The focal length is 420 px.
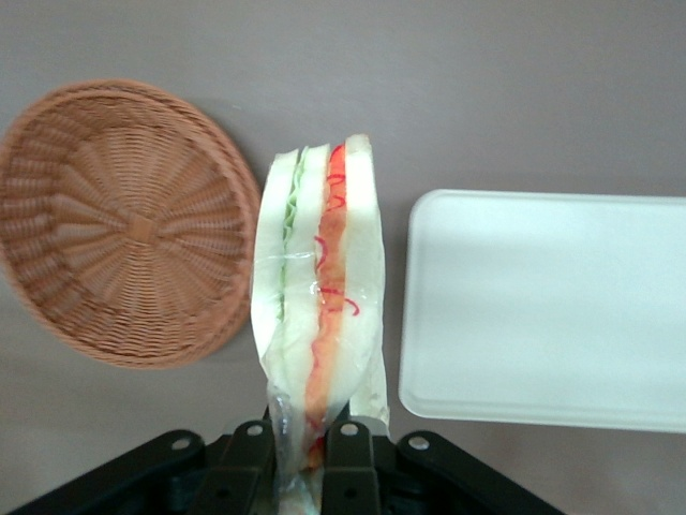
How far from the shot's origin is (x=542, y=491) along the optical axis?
0.516 m

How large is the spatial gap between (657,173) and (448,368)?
11.72 inches

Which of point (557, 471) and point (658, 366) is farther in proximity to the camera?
point (557, 471)

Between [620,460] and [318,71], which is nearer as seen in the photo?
[318,71]

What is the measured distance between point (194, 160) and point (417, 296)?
0.280 metres

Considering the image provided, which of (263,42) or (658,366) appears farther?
(658,366)

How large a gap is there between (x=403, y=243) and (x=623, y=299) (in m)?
0.248

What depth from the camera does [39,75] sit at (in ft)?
1.427

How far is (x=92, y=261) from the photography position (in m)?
0.467

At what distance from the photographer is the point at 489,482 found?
0.308 feet

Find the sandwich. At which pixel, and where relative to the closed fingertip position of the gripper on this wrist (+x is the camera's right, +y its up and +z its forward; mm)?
(319,290), offset (3, 43, -18)

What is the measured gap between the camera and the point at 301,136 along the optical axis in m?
0.433

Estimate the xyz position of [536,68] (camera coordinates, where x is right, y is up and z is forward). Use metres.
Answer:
(0.186, 0.191, 0.404)

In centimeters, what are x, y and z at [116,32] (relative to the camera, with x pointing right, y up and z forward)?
(-23.4, 23.4, 42.0)

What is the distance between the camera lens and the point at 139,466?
10.0cm

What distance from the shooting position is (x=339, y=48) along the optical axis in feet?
1.349

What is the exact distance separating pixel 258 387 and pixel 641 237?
0.459 m

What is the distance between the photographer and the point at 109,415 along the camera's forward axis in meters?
0.530
